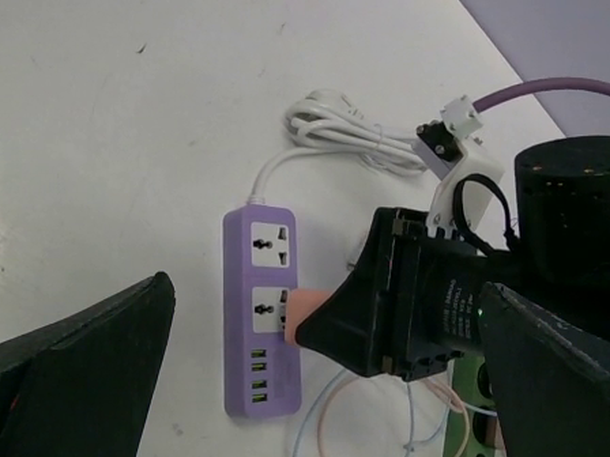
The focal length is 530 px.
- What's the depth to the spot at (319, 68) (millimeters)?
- Roughly 519 millimeters.
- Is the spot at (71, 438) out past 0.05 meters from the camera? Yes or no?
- Yes.
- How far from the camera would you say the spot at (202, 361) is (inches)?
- Roughly 15.6 inches.
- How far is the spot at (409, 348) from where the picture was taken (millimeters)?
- Roughly 296 millimeters.
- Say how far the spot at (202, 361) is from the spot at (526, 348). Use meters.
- Roughly 0.323 meters.
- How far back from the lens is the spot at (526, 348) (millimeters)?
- Roughly 107 millimeters.
